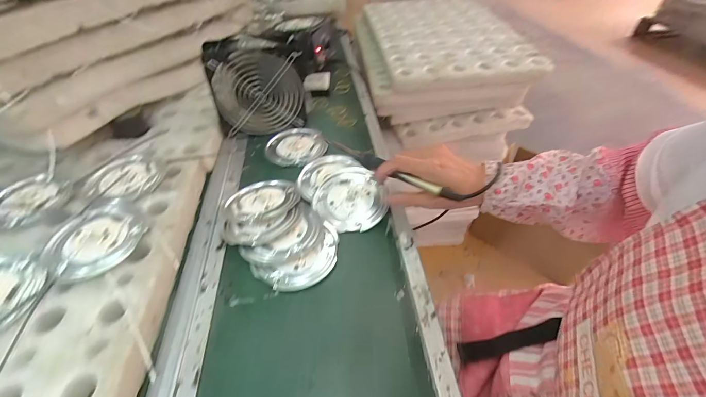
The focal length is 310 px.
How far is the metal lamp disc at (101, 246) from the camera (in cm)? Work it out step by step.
Endpoints: (48, 268), (143, 214)
True size ≈ 12.7 cm
Size in the image = √((143 − 48)² + (268 − 214)²) = 109 px
Depth = focal length × true size ÷ size in the image = 310 × 12.7 ÷ 109 = 36.1 cm
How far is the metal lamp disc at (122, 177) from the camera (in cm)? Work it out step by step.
Endpoints: (82, 195), (158, 163)
True size ≈ 11.6 cm
Size in the image = √((158 − 82)² + (195 − 163)²) = 82 px
Depth = focal length × true size ÷ size in the image = 310 × 11.6 ÷ 82 = 43.9 cm
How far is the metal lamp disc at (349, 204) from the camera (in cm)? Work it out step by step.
Endpoints: (311, 204), (386, 205)
True size ≈ 10.7 cm
Size in the image = √((386 − 311)² + (205 − 204)²) = 75 px
Depth = focal length × true size ÷ size in the image = 310 × 10.7 ÷ 75 = 44.2 cm
